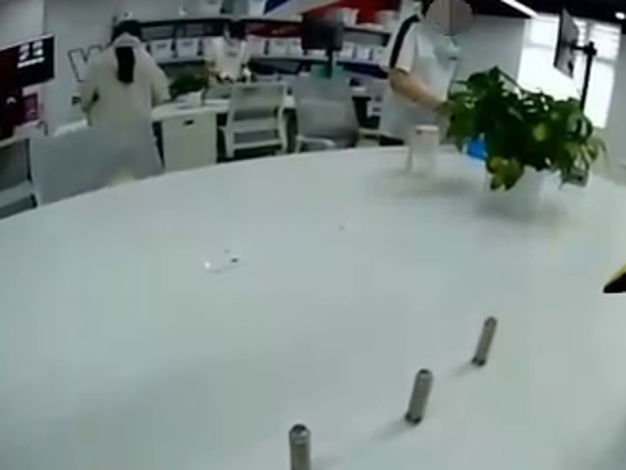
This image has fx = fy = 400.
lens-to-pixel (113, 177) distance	1205 millimetres.
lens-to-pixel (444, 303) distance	505 millimetres.
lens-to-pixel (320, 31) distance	3949 millimetres.
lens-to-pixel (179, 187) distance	974 millimetres.
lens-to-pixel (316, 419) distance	327 millimetres.
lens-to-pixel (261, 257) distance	617 millimetres.
